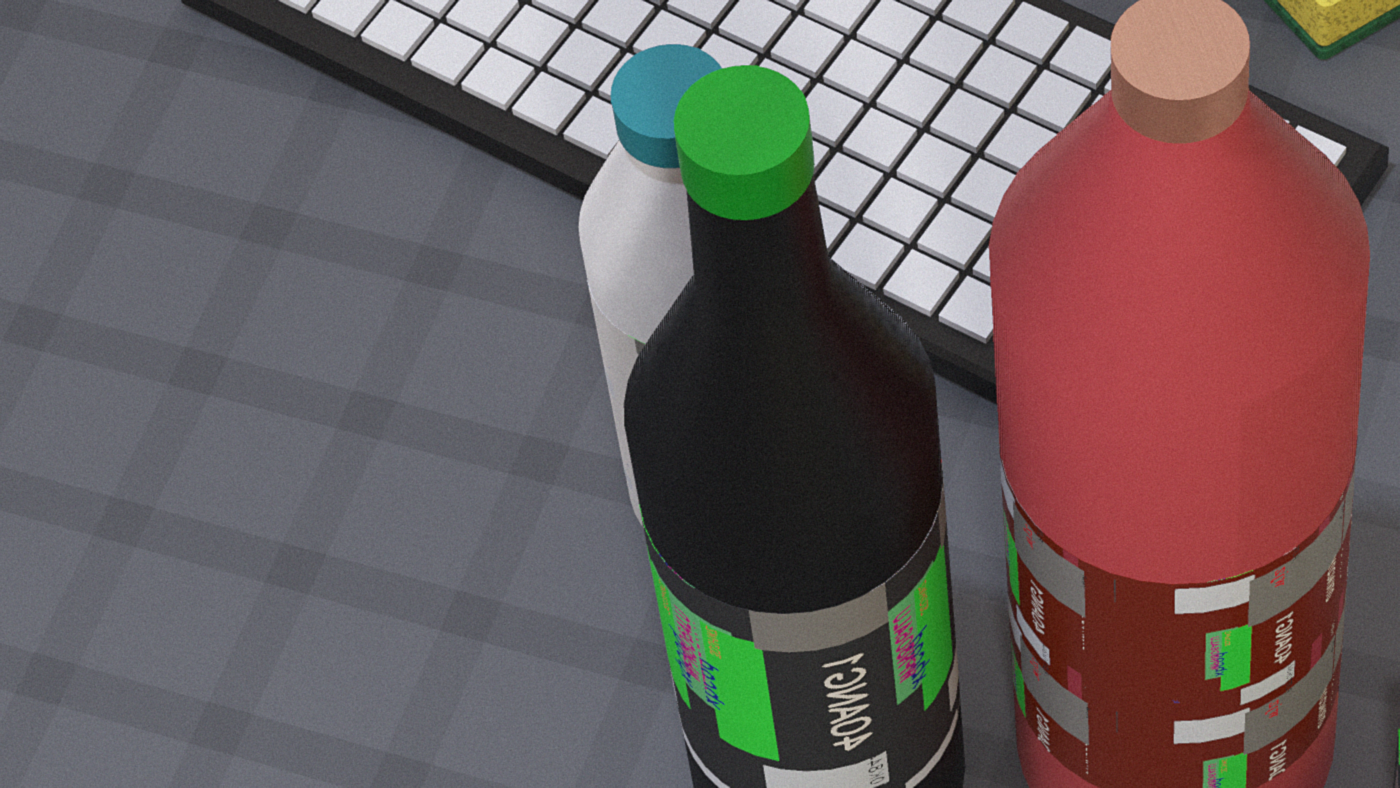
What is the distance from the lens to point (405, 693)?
1.23 meters

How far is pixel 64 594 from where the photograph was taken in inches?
49.37

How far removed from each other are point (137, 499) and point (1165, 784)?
32.6cm

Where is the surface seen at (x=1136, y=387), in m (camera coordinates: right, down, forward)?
(0.099, -0.001, 0.979)

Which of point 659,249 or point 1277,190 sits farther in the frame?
point 659,249

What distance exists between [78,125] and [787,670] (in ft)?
1.23

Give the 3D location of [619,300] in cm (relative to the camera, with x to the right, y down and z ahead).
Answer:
(-2.1, -2.5, 113.8)

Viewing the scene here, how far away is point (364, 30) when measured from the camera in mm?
1340

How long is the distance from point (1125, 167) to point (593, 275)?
0.22 m

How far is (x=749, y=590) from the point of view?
1049mm

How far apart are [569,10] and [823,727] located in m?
0.31

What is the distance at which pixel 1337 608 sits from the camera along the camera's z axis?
1.10 metres

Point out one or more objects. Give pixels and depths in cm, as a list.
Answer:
- bottle (791,479): 101.6 cm

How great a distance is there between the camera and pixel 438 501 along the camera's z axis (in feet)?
4.13

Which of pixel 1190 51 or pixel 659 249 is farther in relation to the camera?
pixel 659 249

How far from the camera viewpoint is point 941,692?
1.13m

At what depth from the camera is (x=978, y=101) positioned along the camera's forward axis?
130.0cm

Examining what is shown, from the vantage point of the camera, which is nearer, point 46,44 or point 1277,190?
point 1277,190
